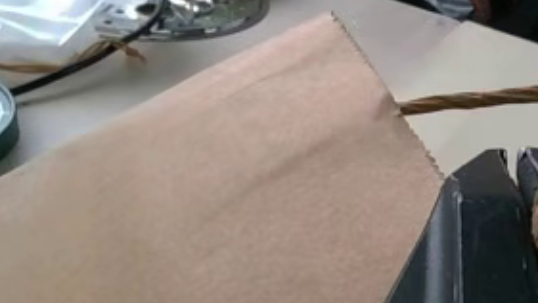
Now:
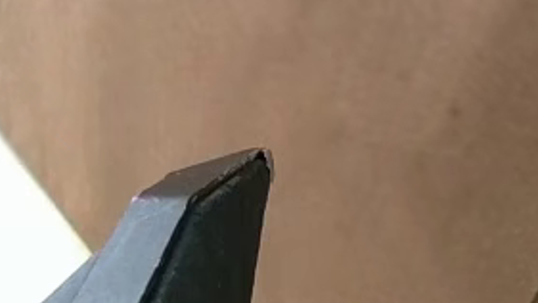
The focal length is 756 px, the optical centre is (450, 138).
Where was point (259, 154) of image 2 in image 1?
on the gripper
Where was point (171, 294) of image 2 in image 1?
on the gripper
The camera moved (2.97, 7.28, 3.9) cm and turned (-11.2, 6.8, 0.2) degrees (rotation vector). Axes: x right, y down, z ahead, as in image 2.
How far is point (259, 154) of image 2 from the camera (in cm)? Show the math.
In image 1: it moves with the camera, so can't triangulate
Estimated depth ~ 10.0 cm
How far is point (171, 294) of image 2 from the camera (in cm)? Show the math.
In image 1: it moves with the camera, so can't triangulate
Estimated depth ~ 6.9 cm
